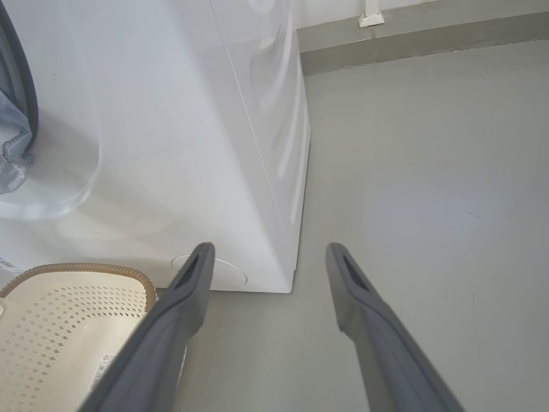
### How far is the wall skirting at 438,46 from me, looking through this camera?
75.5 cm

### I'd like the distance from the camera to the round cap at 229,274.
37.8 cm

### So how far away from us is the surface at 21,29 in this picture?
17.4 cm

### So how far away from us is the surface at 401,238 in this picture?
44.8 cm

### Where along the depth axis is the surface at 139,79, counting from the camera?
17.5 cm

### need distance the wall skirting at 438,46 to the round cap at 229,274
81.1 cm

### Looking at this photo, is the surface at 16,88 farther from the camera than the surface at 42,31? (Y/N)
Y

